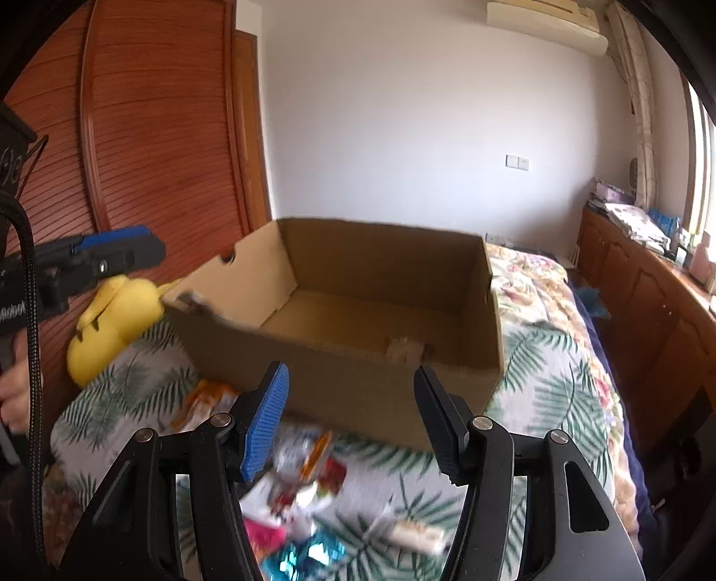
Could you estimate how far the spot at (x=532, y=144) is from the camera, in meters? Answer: 1.358 m
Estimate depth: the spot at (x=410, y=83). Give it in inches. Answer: 56.2 in
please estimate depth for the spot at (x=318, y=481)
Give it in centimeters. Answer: 18.8 cm
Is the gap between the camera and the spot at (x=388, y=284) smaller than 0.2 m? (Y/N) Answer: N
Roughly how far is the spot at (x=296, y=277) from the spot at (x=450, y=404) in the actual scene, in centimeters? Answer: 39.8 cm
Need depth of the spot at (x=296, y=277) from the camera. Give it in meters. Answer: 0.457 m
